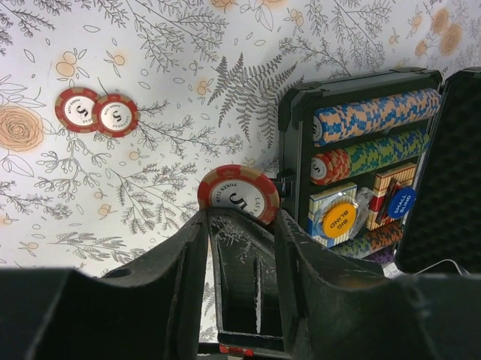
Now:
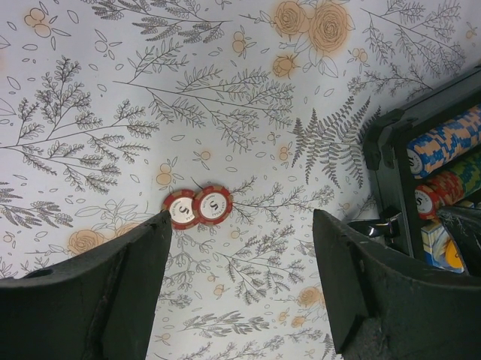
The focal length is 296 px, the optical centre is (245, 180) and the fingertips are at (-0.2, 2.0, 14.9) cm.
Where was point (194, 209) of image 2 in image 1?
[94, 113]
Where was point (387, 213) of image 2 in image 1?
[284, 173]
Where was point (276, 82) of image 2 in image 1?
[211, 11]
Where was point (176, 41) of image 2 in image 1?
out of view
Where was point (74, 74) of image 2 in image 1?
out of view
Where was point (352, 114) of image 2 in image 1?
[277, 73]
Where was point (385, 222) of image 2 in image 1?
[281, 181]
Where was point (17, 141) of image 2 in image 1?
out of view
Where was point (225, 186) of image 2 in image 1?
[133, 100]
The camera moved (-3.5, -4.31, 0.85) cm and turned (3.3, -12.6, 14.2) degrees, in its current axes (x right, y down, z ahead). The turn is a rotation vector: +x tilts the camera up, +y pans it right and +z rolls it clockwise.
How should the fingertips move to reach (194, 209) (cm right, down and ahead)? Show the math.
Same point in image 1: (94, 113)
Lens distortion: small
With the camera's turn undone = (94, 113) rotated by (-3.3, 12.6, -14.2) degrees = (161, 163)
Shift in y = 163 - 209 = -46 px
Pixels from centre = 163 - 180 = -17 px
Depth = (focal length × move down - pixels from centre × move ahead) / shift = (296 × (-4.31) - (-17) × 0.85) / (-46) = (-1275.76 - (-14.45)) / (-46) = -1261.31 / (-46) = 27.4 cm
Right of the camera = (x - centre x) × depth / focal length = (194 - 245) × 27.4 / 296 = -4.7 cm
Down from the camera = (y - centre y) × depth / focal length = (209 - 180) × 27.4 / 296 = 2.7 cm
Offset = (right, down, depth) - fingertips = (-4.7, 2.7, 27.4) - (-0.2, 2.0, 14.9) = (-4.5, 0.7, 12.5) cm
Between the fingers? no
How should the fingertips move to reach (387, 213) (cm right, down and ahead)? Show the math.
Same point in image 1: (284, 173)
Lens distortion: small
With the camera's turn undone = (284, 173) rotated by (-3.3, 12.6, -14.2) degrees = (352, 172)
Shift in y = 172 - 213 = -41 px
Pixels from centre = 172 - 180 = -8 px
Depth = (focal length × move down - pixels from centre × move ahead) / shift = (296 × (-4.31) - (-8) × 0.85) / (-41) = (-1275.76 - (-6.8)) / (-41) = -1268.96 / (-41) = 31.0 cm
Right of the camera ≈ 15.1 cm
Down from the camera ≈ 3.5 cm
Offset = (right, down, depth) - fingertips = (15.1, 3.5, 31.0) - (-0.2, 2.0, 14.9) = (15.3, 1.5, 16.1) cm
Between the fingers? no
